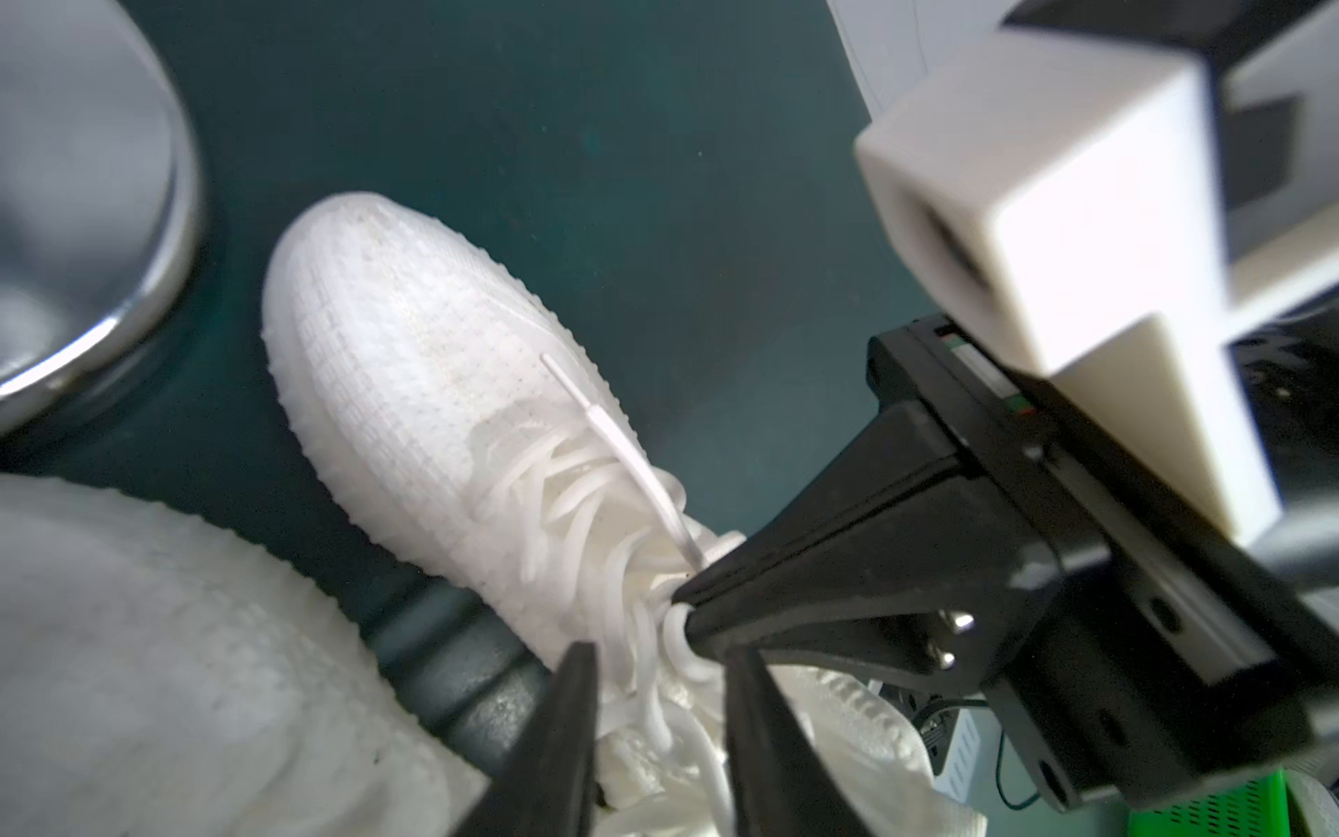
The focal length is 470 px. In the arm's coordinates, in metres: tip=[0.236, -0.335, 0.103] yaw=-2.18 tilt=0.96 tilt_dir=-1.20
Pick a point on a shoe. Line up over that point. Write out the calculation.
Shoe: pixel (202, 710)
Spot straight below the gripper: (556, 638)
Error right in the image ≈ -0.072 m
Error up in the image ≈ -0.007 m
Image right, in the arm's axes = (cos(yaw), sin(yaw)) = (cos(-2.18), sin(-2.18)) = (-0.572, -0.820)
Image up, in the arm's axes = (-sin(yaw), cos(yaw)) = (0.820, -0.572)
Move = error right × image right + error up × image up = -0.072 × (-0.572, -0.820) + (-0.007) × (0.820, -0.572) = (0.035, 0.063) m
Target = tip + move = (0.236, -0.335) + (0.035, 0.063) = (0.271, -0.272) m
Length of the move = √(0.035² + 0.063²) = 0.072 m
Lined up to begin with (within 0.02 m)? 0.072 ≥ 0.02, so no
